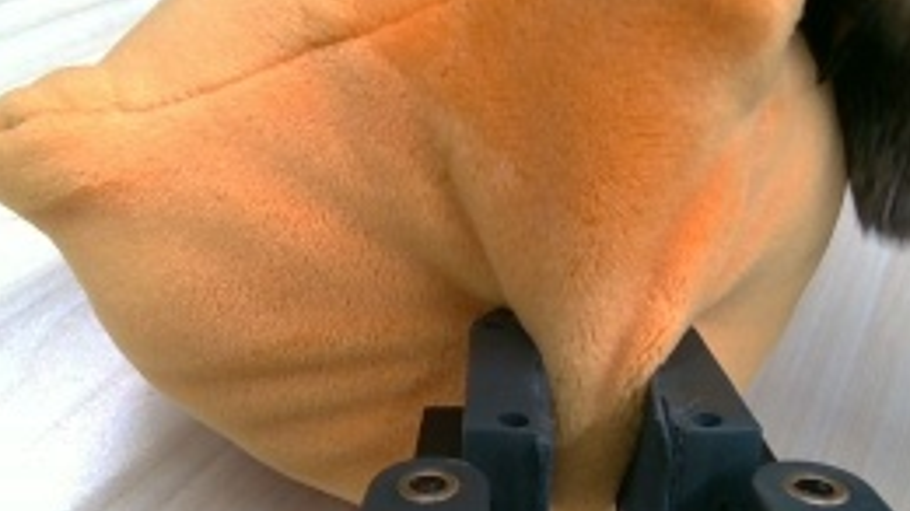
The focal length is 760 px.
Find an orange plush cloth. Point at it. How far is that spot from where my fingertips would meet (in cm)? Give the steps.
Where the fingertips would meet: pixel (576, 383), depth ≈ 11.4 cm
Orange plush cloth: pixel (442, 113), depth ≈ 9.8 cm
Forward = object depth − fingertip depth = 9.8 − 11.4 = -1.6 cm
Right of the fingertips ≈ -1.8 cm
Down from the fingertips ≈ -3.6 cm
Distance = √(forward² + right² + down²) = √((-1.6)² + (-1.8)² + (-3.6)²) = 4.3 cm
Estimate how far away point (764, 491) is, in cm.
7.0
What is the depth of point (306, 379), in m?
0.099
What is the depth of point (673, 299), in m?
0.088
